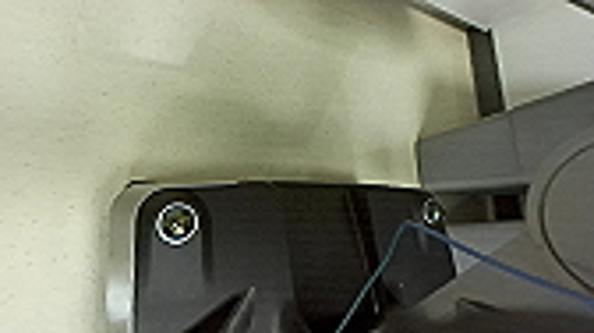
point (514, 15) camera depth (cm): 135.0
point (319, 19) depth estimate (cm): 105.4
point (411, 154) to point (514, 15) straight line (cm): 78.2
camera range to point (411, 154) (cm): 119.1
camera range to point (30, 193) (cm): 59.5
camera-nearest of point (245, 122) and point (496, 47): point (245, 122)
point (58, 147) z distance from camera (cm): 62.8
